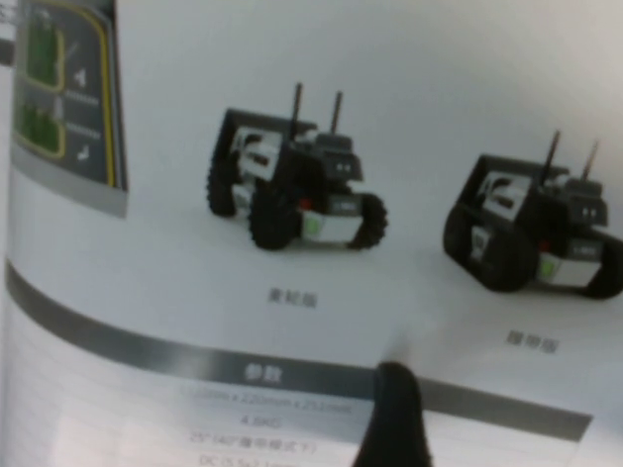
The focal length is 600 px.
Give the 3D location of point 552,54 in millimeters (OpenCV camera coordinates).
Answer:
(45, -33, 114)

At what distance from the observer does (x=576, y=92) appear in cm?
11.5

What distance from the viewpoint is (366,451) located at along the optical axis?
85 millimetres

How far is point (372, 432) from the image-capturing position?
9.0 cm

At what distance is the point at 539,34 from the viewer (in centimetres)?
11.4

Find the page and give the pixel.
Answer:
(292,314)

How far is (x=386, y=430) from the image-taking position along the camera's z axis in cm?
9.0

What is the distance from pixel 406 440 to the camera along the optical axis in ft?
0.287

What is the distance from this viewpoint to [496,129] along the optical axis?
0.119 m

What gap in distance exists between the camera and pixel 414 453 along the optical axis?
0.277ft
